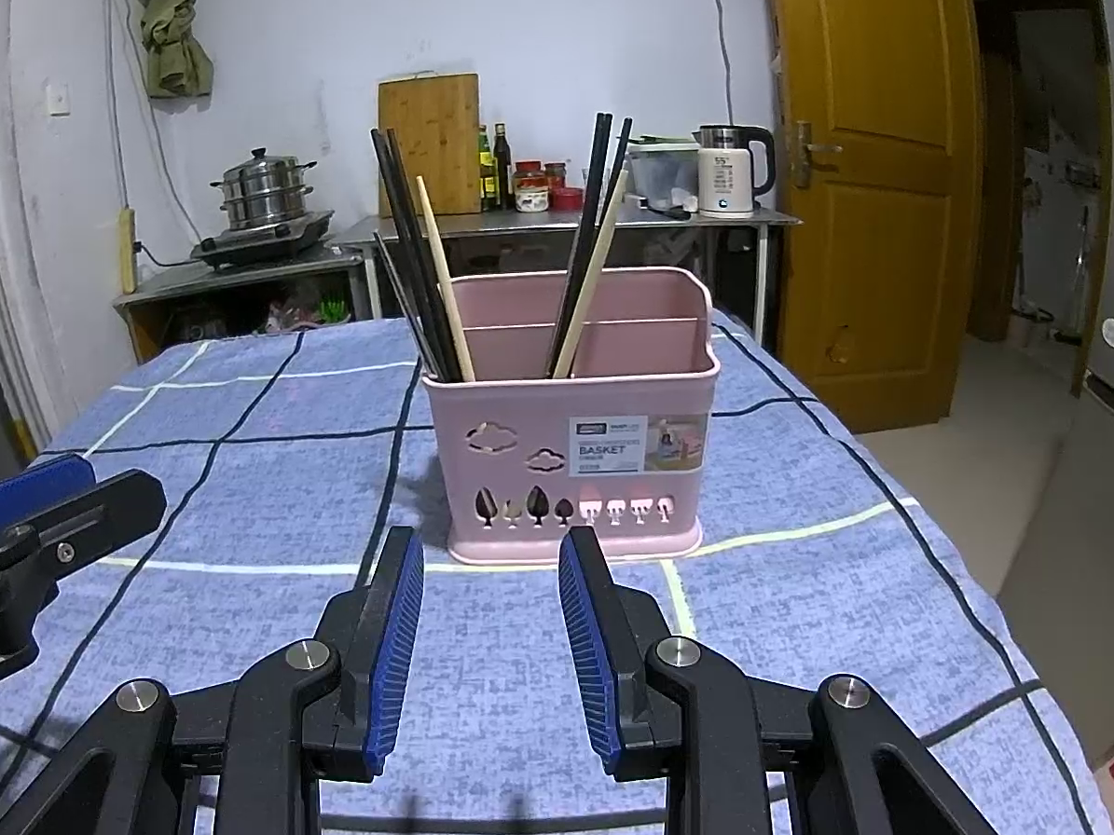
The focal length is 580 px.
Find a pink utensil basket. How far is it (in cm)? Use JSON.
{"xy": [607, 446], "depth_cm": 27.7}
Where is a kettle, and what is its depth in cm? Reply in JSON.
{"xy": [725, 161], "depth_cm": 120.6}
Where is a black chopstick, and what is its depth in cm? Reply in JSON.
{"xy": [585, 228], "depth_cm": 27.8}
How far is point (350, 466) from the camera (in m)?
0.415
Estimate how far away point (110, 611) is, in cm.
28.0
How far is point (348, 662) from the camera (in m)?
0.078
